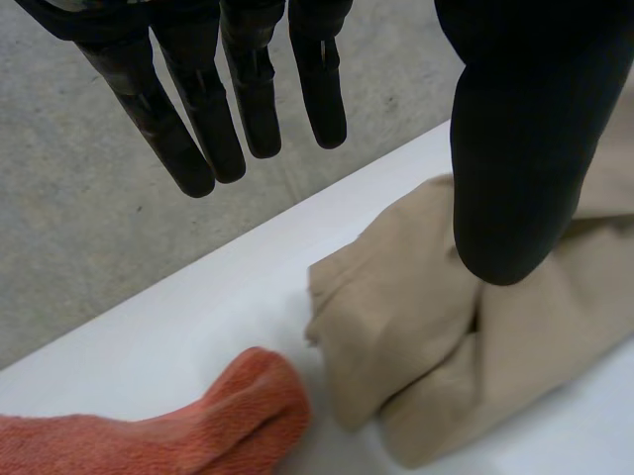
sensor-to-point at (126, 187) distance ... 505 mm
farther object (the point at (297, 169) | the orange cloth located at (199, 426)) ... the point at (297, 169)
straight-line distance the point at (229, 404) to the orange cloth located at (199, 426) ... 17 mm
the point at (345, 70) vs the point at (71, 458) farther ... the point at (345, 70)
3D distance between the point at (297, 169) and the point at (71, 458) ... 499 mm
